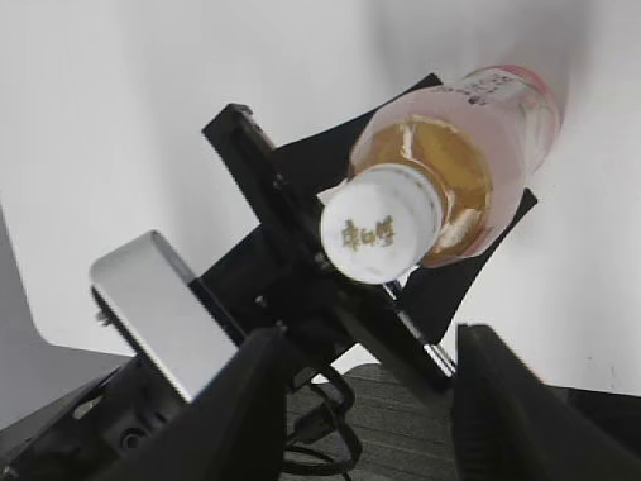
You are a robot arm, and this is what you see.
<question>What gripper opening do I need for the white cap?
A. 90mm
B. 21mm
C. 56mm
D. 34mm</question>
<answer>D</answer>
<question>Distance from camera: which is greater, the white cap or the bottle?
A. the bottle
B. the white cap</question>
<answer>A</answer>
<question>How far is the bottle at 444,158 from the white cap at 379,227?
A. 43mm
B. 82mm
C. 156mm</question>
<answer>A</answer>
